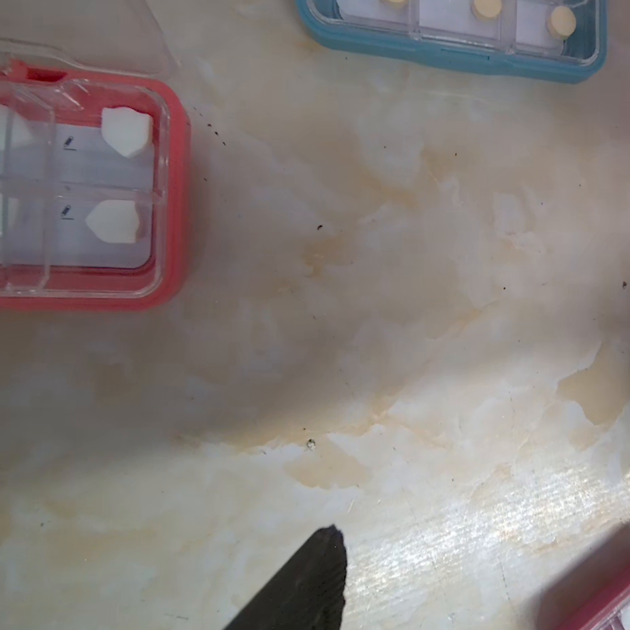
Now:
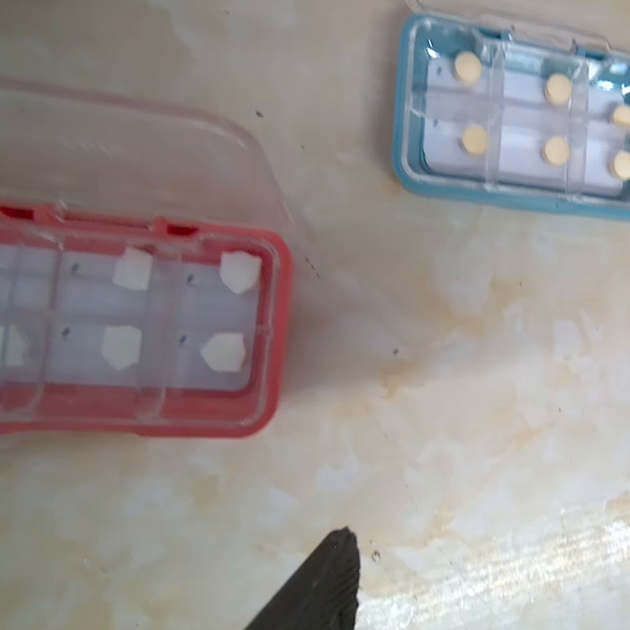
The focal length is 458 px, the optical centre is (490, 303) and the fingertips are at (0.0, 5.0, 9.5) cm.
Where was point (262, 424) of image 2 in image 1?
[164, 297]
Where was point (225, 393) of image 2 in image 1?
[122, 270]
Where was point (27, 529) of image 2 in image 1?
out of view
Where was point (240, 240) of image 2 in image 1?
[121, 90]
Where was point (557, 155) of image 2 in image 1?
[488, 8]
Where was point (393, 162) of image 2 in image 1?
[300, 9]
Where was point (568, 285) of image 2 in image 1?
[508, 156]
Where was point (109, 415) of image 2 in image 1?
out of view
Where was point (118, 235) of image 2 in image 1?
out of view
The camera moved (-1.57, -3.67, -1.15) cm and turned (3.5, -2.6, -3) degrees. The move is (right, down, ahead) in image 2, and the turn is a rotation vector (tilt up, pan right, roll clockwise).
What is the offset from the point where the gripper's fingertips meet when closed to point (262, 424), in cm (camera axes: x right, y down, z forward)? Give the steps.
Same point in image 1: (164, 297)
Lens distortion: small
Corrected for the turn = (164, 297) rotated by (-3.5, 2.6, 3) degrees = (194, 309)
Shift in y = 309 − 424 = -115 px
Pixels from centre = 309 − 303 = 6 px
Depth = (focal length × move down − pixels from centre × move ahead) / shift = (458 × (-3.67) − 6 × (-1.15)) / (-115) = (-1680.86 − (-6.9)) / (-115) = -1673.96 / (-115) = 14.6 cm
Right of the camera ≈ -7.2 cm
Down from the camera ≈ 3.6 cm
From the fingertips = (right, down, depth) − fingertips = (-7.2, 3.6, 14.6) − (0.0, 5.0, 9.5) = (-7.2, -1.4, 5.1) cm
Between the fingers? no
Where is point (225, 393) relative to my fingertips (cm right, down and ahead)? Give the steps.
Same point in image 1: (122, 270)
Lens distortion: small
Corrected for the turn = (122, 270) rotated by (-3.5, 2.6, 3) degrees = (158, 281)
Shift in y = 281 − 393 = -112 px
Pixels from centre = 281 − 303 = -22 px
Depth = (focal length × move down − pixels from centre × move ahead) / shift = (458 × (-3.67) − (-22) × (-1.15)) / (-112) = (-1680.86 − 25.3) / (-112) = -1706.16 / (-112) = 15.2 cm
Right of the camera ≈ -8.8 cm
Down from the camera ≈ 2.8 cm
From the fingertips = (right, down, depth) − fingertips = (-8.8, 2.8, 15.2) − (0.0, 5.0, 9.5) = (-8.8, -2.2, 5.7) cm
Between the fingers? no
